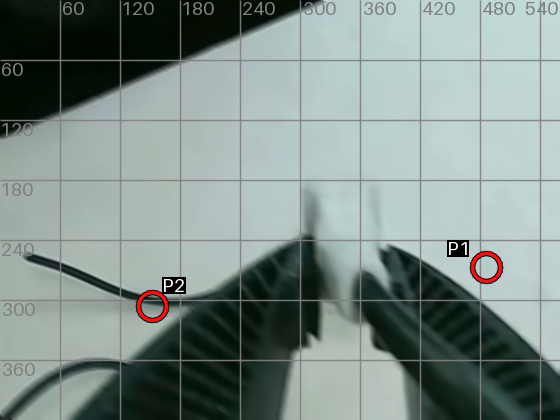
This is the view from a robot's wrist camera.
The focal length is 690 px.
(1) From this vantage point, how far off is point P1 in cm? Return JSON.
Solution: {"answer_cm": 28.0}
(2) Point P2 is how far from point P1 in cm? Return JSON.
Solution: {"answer_cm": 15.9}
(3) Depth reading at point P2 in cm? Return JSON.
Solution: {"answer_cm": 34.3}
